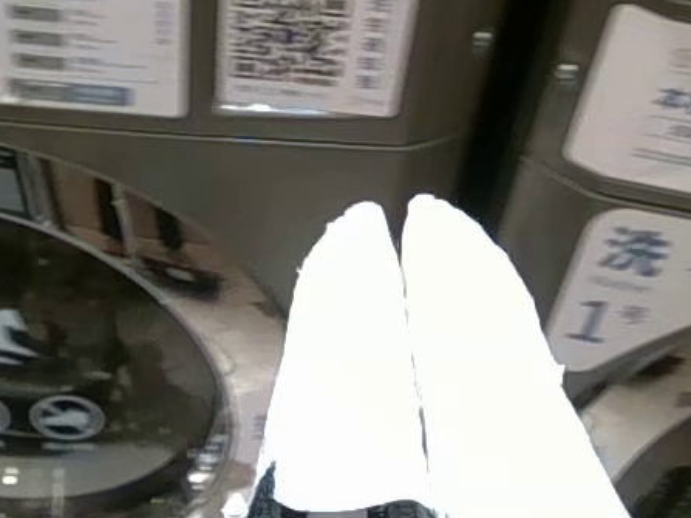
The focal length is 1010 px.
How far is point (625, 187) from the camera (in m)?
0.58
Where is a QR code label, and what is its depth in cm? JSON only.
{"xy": [314, 30], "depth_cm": 54.5}
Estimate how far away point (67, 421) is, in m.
0.81
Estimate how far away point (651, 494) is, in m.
0.80
